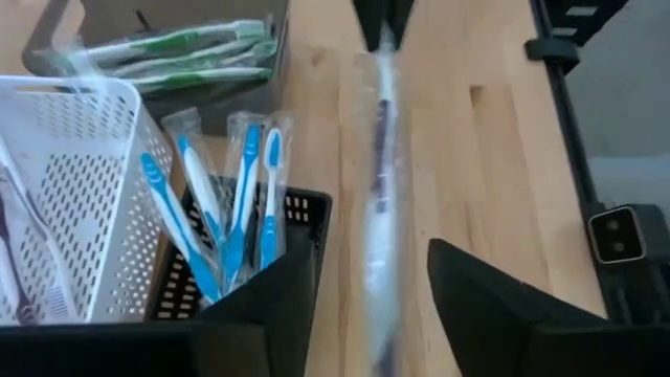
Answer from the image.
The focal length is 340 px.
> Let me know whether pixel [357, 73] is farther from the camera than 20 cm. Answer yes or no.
Yes.
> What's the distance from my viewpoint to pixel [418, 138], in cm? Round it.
34
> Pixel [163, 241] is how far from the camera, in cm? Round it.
29
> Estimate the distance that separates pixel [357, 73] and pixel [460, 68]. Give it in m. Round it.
0.11
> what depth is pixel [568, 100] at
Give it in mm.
364
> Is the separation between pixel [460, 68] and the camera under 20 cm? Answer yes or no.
No.
